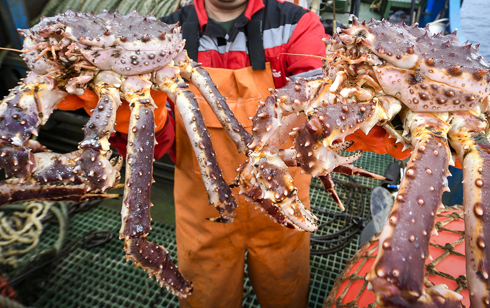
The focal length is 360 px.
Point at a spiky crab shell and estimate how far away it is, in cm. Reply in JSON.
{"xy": [105, 41], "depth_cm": 44.0}
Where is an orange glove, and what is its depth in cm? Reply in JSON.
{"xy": [378, 143], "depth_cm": 43.9}
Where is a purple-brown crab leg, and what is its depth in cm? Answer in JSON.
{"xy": [142, 190], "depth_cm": 43.9}
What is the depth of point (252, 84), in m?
0.581
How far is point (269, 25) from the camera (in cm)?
58.1
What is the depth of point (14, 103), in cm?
42.6
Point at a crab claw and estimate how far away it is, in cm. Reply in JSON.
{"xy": [274, 190], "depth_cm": 35.6}
